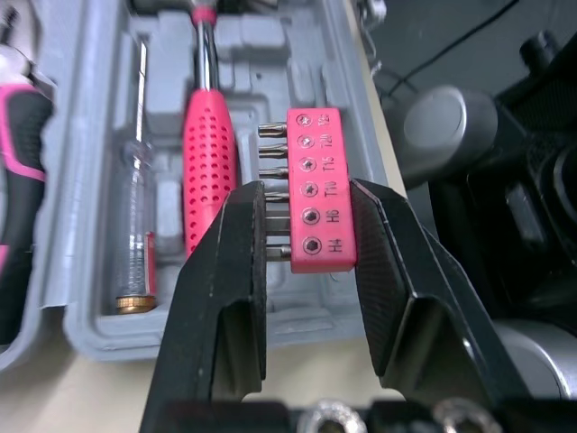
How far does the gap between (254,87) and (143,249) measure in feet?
0.299

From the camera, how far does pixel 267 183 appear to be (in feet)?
0.408

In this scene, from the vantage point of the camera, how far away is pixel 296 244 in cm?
8.8

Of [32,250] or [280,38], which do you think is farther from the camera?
[280,38]

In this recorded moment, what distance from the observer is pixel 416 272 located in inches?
2.42

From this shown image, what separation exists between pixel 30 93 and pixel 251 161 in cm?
9.2

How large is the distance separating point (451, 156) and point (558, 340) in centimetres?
18.5

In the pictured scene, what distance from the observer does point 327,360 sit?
0.456 feet

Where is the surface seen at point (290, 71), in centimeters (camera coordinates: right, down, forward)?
(0.1, -7.0, 16.8)

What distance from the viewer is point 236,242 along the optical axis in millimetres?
69

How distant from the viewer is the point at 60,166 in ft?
0.412

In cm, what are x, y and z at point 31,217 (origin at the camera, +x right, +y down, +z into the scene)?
(-9.1, 0.0, 12.2)

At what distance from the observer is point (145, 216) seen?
13.7 cm

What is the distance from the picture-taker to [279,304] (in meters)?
0.136

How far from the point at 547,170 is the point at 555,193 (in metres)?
0.020

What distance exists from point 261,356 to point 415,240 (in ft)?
0.121

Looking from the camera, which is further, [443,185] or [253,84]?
[443,185]

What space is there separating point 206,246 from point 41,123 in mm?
113

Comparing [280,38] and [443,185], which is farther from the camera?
[443,185]

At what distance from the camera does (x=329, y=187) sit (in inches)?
3.74

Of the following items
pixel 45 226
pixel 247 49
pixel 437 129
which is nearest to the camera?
pixel 45 226

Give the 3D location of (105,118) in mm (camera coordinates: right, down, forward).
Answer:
(-71, -38, 135)

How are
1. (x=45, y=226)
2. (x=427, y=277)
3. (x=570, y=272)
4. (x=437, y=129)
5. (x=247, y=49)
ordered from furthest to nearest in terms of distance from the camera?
(x=437, y=129) > (x=570, y=272) > (x=247, y=49) > (x=45, y=226) > (x=427, y=277)
